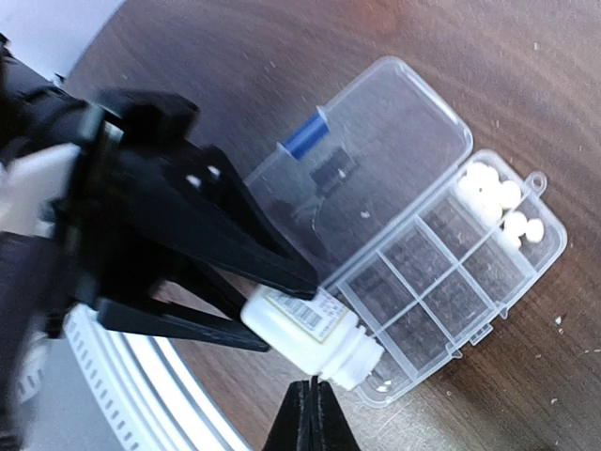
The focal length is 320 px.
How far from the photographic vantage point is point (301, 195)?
0.186 metres

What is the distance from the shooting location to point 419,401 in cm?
14.1

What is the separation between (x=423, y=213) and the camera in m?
0.157

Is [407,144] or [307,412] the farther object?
[407,144]

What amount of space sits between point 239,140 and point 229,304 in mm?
116

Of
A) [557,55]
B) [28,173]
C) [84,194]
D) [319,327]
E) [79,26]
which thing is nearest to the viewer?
[28,173]

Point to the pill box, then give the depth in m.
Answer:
[426,282], 0.151 m

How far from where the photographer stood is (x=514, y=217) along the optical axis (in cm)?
13.4

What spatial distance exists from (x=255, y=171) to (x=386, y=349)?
132 mm

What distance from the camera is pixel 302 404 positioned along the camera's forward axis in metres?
0.076

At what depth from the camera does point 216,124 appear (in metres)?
0.223

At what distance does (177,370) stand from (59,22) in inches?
22.13

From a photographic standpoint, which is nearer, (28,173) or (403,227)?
(28,173)

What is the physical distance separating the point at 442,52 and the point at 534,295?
0.153 m

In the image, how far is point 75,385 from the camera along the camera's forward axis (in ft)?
0.781

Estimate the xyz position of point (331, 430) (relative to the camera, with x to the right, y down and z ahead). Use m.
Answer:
(0.006, 0.049, 0.064)

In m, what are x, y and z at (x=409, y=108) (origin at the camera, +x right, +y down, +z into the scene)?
(0.061, -0.067, 0.172)

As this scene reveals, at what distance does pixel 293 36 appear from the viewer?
0.701 ft
